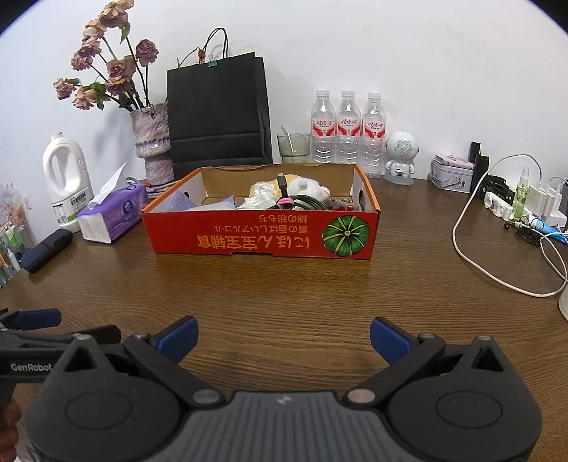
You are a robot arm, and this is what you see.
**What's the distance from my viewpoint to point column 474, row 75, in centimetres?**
approx. 44.3 cm

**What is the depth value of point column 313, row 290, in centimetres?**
approx. 29.9 cm

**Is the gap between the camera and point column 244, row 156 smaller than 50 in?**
yes

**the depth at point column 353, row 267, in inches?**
approx. 13.1 in

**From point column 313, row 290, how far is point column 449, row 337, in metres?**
approx. 0.162 m

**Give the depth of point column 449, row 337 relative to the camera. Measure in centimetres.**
approx. 22.4 cm

